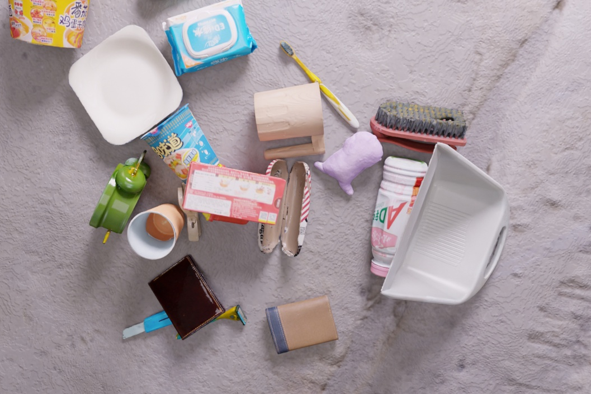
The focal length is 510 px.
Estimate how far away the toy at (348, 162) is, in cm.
84.1
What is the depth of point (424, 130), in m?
0.789
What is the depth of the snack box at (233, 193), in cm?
80.7
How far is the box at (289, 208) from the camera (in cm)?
85.8
